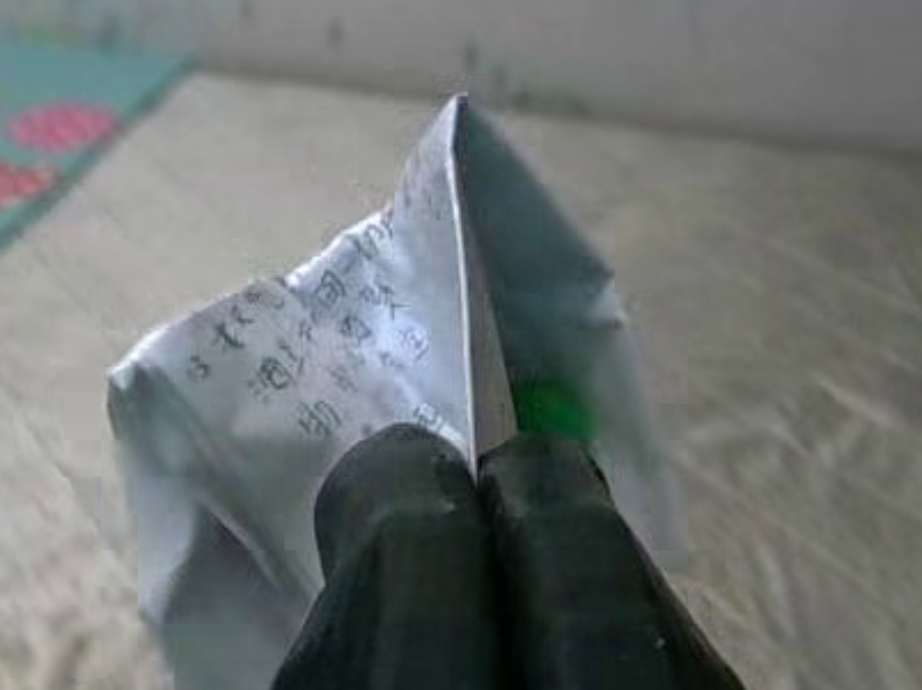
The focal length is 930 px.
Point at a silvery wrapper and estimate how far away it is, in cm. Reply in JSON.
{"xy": [239, 404], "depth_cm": 11.6}
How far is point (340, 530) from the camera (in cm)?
9.0
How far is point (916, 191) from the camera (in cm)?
110.2
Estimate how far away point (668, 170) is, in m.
1.111
